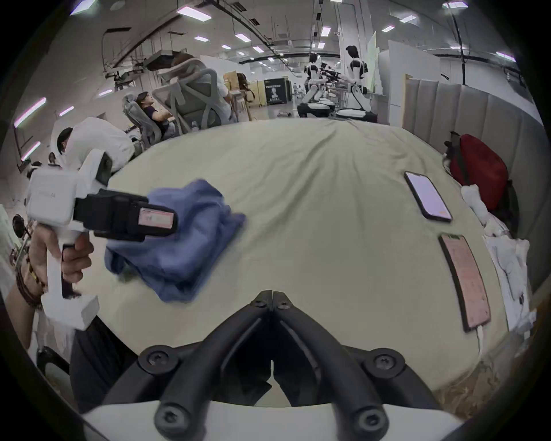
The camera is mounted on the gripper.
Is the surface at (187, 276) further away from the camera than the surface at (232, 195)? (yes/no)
no
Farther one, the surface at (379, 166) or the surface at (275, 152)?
the surface at (275, 152)
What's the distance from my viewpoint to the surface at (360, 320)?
13.1 centimeters
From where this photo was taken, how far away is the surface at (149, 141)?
135.5 centimeters
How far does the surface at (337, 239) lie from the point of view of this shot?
20.7 centimeters
